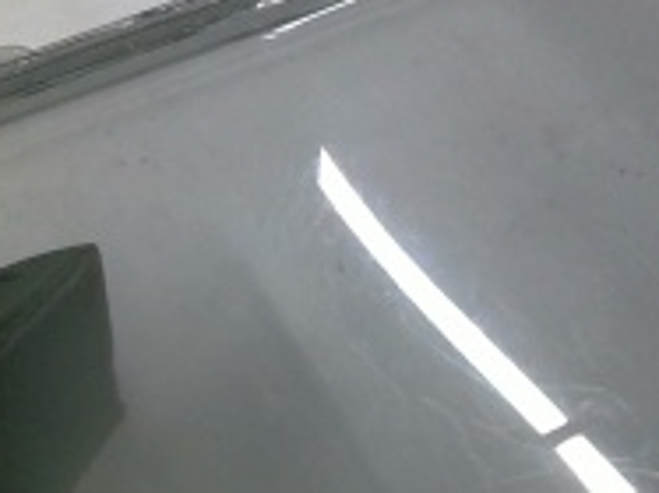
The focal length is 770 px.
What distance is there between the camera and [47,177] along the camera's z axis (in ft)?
0.413

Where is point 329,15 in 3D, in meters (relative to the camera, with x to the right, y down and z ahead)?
(0.000, -0.041, 0.134)

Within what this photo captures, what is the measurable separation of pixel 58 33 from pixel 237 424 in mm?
80

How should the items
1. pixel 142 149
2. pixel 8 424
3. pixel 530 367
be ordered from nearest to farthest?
1. pixel 8 424
2. pixel 530 367
3. pixel 142 149

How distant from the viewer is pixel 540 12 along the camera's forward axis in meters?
0.130

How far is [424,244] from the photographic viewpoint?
0.113 m

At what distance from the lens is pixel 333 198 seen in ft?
0.387

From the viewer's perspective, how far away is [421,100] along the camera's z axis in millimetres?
124

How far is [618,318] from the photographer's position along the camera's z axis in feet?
0.341

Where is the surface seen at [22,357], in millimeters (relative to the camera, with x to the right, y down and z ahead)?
(-26, 9, 68)

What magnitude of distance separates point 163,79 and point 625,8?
0.265ft

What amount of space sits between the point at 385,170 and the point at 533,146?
24mm

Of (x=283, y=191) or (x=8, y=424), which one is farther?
(x=283, y=191)

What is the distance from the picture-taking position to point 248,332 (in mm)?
110

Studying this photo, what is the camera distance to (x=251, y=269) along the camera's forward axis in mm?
114

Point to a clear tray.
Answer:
(202, 8)

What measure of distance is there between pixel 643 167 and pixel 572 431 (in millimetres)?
43
